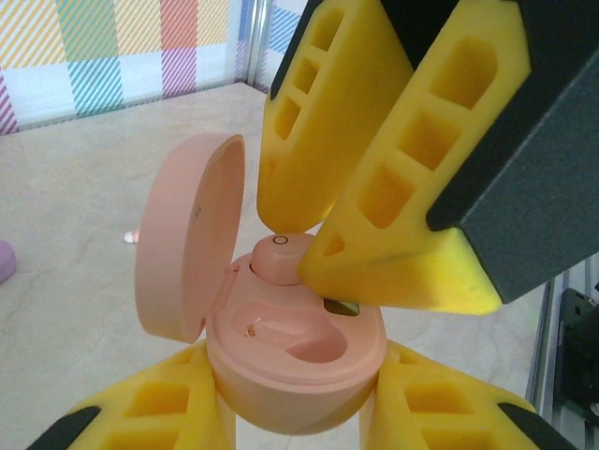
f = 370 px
Give me the depth of pixel [208, 343]. (in mm) Digits only.
Answer: 72
Any idea how far pixel [363, 376] is from pixel [292, 169], in mm? Digits only.
Answer: 52
Find out if pixel [363, 376] is farther than 41mm from the camera
Write 1 for yes and 0 for no.
Answer: 1
What's the as-the-crow-flies distance from pixel [518, 263] to pixel [416, 158], in mm? Digits only.
Answer: 25
Distance from pixel [438, 343] to pixel [208, 343], in mm? Digits only.
Answer: 375
i need the depth for pixel [292, 169]
(in mm) Digits only.
Answer: 94
camera to pixel [416, 158] distance pls
(in mm) Digits only.
Answer: 66
Which of pixel [438, 343] or pixel [160, 173] is the shorter distance from the camera?
Answer: pixel [160, 173]
